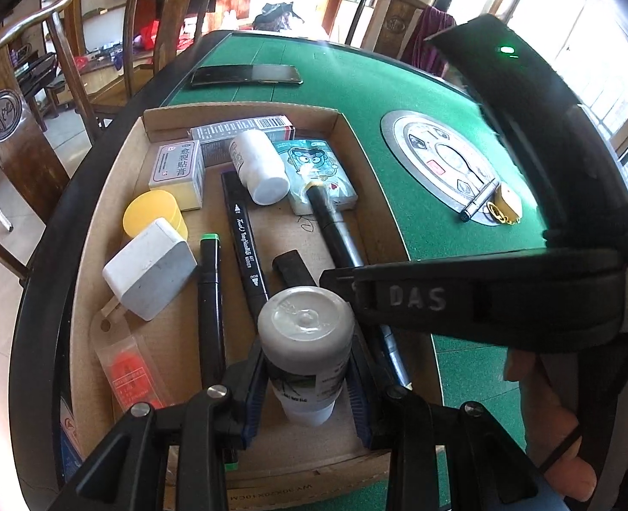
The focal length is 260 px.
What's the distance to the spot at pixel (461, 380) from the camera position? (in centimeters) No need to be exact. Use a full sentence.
From the lens, the spot at pixel (461, 380) is about 17 centimeters away.
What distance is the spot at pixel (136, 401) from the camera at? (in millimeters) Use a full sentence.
Relative to the camera, the spot at pixel (136, 401) sits at a depth of 99 millimeters.
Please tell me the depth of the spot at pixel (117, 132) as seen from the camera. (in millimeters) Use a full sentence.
From the lens, the spot at pixel (117, 132) is about 208 millimeters away.
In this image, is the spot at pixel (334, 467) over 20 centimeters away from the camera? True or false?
false
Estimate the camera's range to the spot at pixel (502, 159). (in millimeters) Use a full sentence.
In camera coordinates, the spot at pixel (502, 159) has a depth of 399 millimeters.
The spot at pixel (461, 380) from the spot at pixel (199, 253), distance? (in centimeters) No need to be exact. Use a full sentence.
The distance of the spot at pixel (461, 380) from the spot at pixel (199, 253) is about 22 centimeters.
